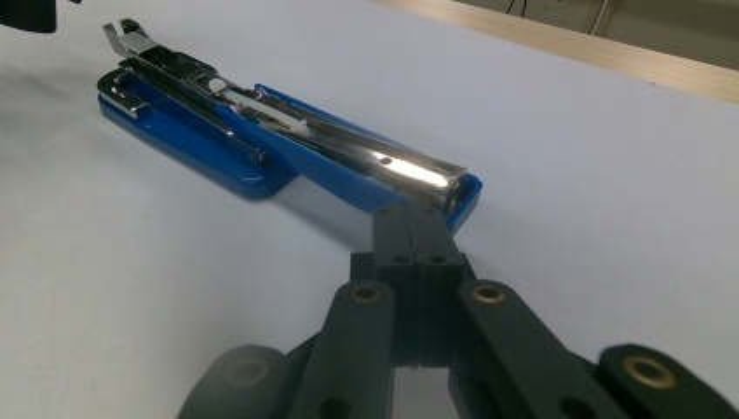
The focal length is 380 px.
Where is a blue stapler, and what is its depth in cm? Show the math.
Pixel: (250, 135)
Edge pixels: (253, 198), (297, 100)
Size in pixels = √((297 − 253)² + (198 − 100)²) = 107 px
Real size ≈ 4.6 cm
Depth = focal length × real size ÷ size in pixels = 380 × 4.6 ÷ 107 = 16.3 cm
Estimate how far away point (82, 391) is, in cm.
11.5
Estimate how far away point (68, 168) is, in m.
0.182
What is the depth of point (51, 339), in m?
0.126
